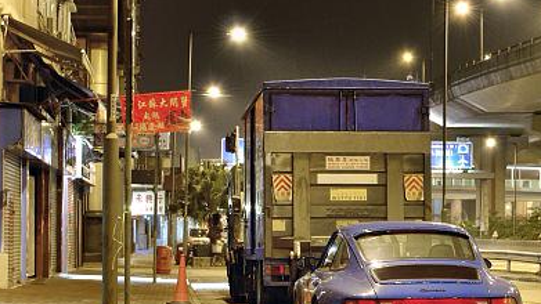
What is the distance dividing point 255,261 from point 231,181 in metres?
5.99

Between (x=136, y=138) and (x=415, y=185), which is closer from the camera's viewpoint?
(x=415, y=185)

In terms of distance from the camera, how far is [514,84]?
206 feet

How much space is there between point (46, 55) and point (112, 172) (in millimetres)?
8020

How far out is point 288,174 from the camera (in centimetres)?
1786

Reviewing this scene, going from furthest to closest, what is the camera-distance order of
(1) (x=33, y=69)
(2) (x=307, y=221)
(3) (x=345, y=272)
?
(1) (x=33, y=69) → (2) (x=307, y=221) → (3) (x=345, y=272)

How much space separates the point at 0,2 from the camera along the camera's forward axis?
23.8 metres

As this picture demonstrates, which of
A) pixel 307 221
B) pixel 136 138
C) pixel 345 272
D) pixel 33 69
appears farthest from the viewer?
pixel 136 138

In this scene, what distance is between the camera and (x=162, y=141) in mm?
44307

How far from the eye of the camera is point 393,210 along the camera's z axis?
1793 centimetres

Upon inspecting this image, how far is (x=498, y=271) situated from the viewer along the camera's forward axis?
4108 centimetres

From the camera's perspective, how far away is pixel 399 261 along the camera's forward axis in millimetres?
11329

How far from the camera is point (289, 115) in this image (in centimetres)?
1837

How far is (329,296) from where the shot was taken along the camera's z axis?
11.1 meters

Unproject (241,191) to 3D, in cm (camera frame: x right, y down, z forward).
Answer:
(-57, 77, 2301)

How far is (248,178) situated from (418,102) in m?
3.45

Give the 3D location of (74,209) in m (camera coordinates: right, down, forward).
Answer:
(-7.01, 2.05, 42.30)

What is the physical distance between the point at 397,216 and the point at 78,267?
2758cm

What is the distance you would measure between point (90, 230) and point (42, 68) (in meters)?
22.8

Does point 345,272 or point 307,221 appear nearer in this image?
point 345,272

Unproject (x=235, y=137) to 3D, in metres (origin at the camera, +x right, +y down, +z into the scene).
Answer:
(-0.74, -0.31, 25.47)

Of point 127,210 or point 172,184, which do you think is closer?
point 127,210

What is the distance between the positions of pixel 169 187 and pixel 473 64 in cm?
3052
